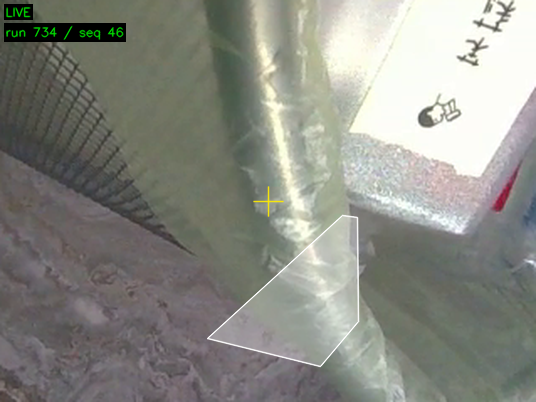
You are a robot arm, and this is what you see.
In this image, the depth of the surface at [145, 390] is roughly 19.1 in.
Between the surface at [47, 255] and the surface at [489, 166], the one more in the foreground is the surface at [489, 166].
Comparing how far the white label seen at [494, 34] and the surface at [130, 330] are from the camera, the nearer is the white label seen at [494, 34].
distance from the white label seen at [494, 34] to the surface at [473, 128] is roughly 0.8 in
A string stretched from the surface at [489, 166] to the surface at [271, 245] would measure 3.2 in.
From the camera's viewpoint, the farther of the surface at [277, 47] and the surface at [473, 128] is the surface at [473, 128].
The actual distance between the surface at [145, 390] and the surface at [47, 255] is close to 6.0 in.
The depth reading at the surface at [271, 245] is 3.5 in.
